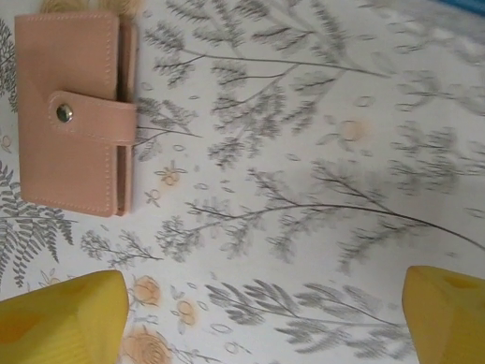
With the gripper not moving, is it right or left that the orange rose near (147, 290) must go in the image to align with it?
Answer:
Right
Left or right in the image: which way should the metal snap stud be moved to line up with the gripper?
Answer:
Right
Would a person carrying the card holder near (74, 56) over to the orange rose have to move it toward the right or the left side of the photo?
Answer:
Right
In the image, which vertical direction moves the gripper away from the orange rose?
Answer:
Up
Looking at the photo, should the gripper move up or down to decrease its distance from the card holder near (74, 56)?
Answer:
Up
